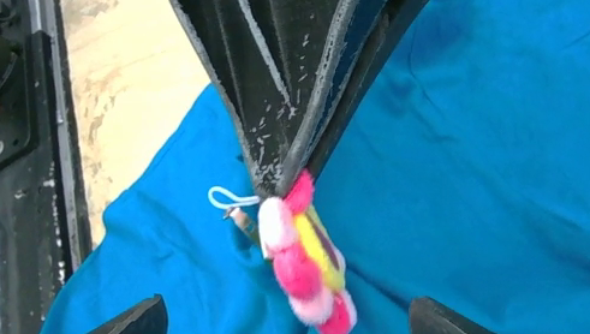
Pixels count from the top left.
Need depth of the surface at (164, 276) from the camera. The surface at (164, 276) sits about 316 mm away.
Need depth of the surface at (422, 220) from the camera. The surface at (422, 220) sits about 260 mm away.
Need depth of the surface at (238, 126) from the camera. The surface at (238, 126) sits about 162 mm away.
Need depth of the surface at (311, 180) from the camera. The surface at (311, 180) sits about 164 mm away.
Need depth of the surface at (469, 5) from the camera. The surface at (469, 5) sits about 297 mm away.
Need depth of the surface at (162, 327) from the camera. The surface at (162, 327) sits about 138 mm away.
